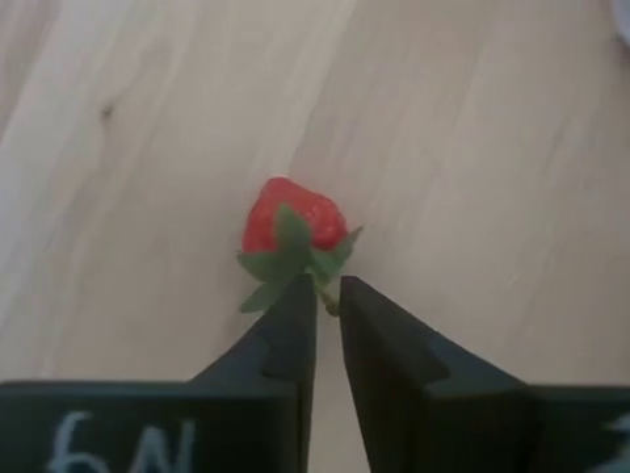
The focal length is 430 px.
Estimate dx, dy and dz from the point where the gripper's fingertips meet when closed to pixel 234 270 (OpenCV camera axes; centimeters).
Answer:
(-2.8, -0.8, 2.7)

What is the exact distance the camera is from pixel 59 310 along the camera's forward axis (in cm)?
12.9

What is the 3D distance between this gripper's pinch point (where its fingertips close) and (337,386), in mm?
43

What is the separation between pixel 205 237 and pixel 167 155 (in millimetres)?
30

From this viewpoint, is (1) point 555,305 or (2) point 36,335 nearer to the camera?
(2) point 36,335

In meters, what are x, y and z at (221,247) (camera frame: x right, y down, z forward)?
(-0.031, 0.004, 0.137)

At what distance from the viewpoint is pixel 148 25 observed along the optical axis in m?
0.137

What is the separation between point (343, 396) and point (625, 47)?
0.510 ft

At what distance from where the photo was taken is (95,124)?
13.3cm

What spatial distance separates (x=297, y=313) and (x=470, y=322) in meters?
0.085

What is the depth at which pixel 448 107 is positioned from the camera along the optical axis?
0.485 feet

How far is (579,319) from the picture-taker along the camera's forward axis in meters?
0.150

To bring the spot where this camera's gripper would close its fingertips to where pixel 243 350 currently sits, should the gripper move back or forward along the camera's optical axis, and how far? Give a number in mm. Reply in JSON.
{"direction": "back", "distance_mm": 44}

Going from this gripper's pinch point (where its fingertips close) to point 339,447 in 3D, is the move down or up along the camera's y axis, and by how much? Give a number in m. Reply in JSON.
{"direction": "down", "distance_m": 0.050}

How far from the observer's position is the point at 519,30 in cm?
15.2

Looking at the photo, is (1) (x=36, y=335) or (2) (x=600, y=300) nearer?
(1) (x=36, y=335)

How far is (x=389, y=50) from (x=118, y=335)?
0.130 metres

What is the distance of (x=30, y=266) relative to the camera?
12.8 centimetres

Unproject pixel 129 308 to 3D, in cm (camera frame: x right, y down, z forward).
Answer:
(-6.0, 2.3, 13.2)

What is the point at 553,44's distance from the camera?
153 mm

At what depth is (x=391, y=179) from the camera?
0.144 meters

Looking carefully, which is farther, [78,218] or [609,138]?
[609,138]

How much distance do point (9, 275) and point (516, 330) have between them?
167 mm

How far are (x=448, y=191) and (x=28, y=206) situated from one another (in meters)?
0.138

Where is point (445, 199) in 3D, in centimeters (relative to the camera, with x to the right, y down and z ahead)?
(4.4, -1.3, 14.6)
